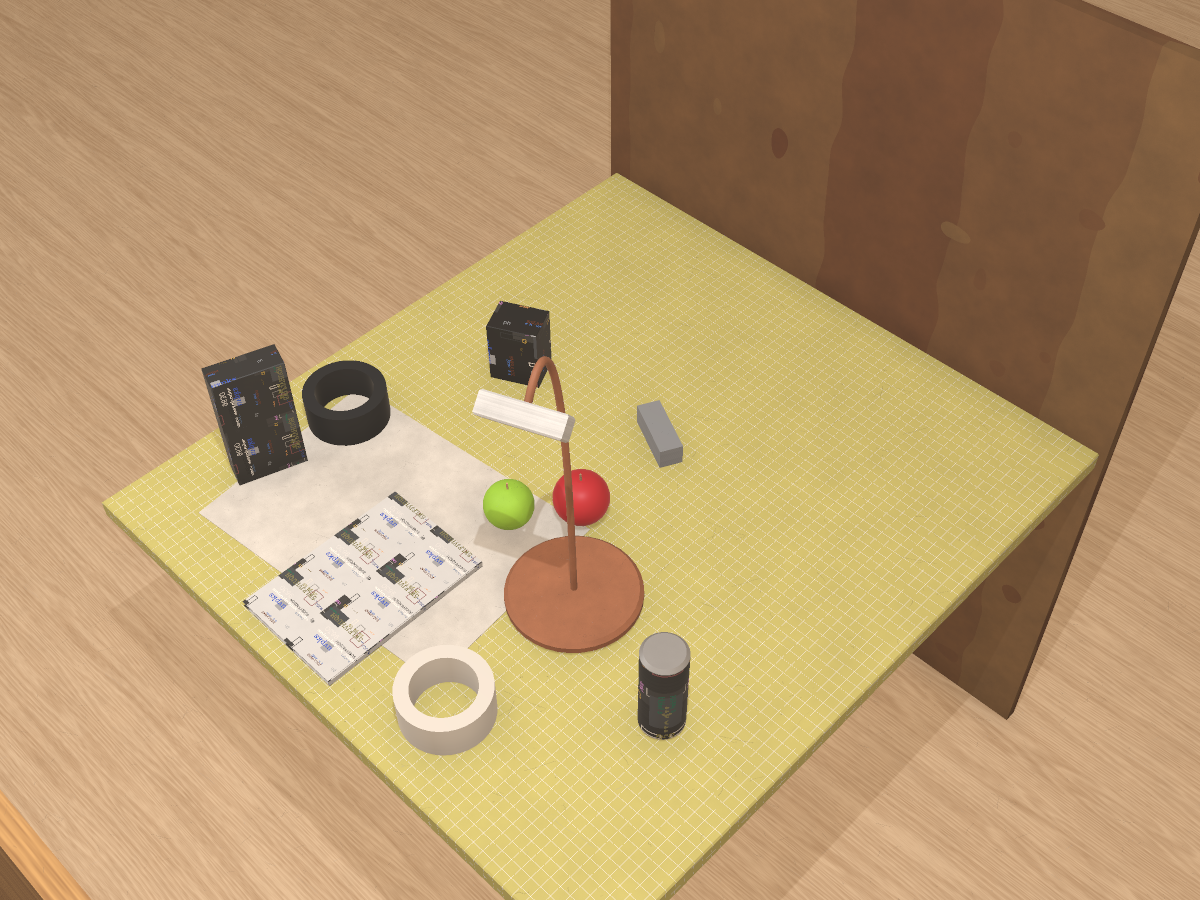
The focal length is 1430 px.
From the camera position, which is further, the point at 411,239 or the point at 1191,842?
the point at 411,239

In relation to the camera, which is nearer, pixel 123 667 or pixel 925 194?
pixel 925 194

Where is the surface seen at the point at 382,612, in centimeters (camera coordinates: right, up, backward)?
(-25.1, -18.8, -165.4)

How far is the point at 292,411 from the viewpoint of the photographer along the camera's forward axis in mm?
1754

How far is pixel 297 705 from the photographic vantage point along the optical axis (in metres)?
2.311

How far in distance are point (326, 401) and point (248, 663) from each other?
672 millimetres

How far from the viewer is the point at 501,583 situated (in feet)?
5.550

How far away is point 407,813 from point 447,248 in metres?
1.332

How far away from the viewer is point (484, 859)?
4.785 feet

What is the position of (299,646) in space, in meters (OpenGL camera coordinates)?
(-0.341, -0.223, -1.623)

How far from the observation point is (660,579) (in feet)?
5.561

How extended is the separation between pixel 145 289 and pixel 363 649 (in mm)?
1634

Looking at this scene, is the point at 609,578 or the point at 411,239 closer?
the point at 609,578

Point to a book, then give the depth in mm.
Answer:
[362,587], 1678 mm

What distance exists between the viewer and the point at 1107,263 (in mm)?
1649

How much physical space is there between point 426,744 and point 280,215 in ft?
6.235

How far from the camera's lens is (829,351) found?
6.406ft

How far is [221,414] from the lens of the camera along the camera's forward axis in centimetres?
170.3
